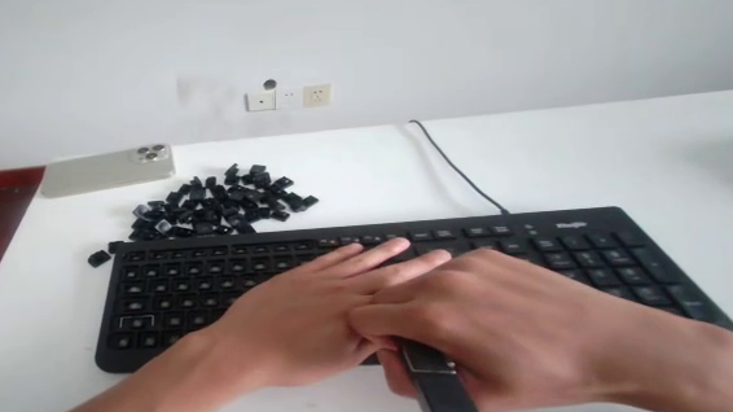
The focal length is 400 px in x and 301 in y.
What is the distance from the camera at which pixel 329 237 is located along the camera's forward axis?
353 mm

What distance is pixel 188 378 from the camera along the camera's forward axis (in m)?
0.208

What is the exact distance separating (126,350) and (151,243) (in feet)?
0.399

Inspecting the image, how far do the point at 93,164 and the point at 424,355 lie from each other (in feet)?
1.413

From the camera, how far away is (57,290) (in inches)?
11.34

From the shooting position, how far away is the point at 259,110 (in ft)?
4.156

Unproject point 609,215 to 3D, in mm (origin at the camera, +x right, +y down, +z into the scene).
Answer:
(181, 12, 413)

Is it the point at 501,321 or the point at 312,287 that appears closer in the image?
the point at 501,321

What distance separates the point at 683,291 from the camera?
36.1 cm

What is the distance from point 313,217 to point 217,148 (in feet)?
0.585

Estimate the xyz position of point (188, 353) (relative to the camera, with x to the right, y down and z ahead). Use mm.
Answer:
(-104, 120, 220)

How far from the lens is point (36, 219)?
0.348 metres

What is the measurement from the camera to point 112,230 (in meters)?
0.347

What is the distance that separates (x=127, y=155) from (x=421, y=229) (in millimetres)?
349

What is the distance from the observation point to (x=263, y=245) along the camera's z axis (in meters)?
0.341

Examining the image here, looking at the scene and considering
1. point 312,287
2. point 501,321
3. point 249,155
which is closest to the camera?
point 501,321

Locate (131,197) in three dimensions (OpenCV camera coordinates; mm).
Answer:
(-246, -14, 383)

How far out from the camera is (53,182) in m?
0.387

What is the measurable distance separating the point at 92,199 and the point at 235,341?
0.950 feet

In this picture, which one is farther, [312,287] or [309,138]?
[309,138]

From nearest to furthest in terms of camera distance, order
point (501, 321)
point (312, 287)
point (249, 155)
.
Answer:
point (501, 321)
point (312, 287)
point (249, 155)

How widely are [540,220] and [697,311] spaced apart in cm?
11.4
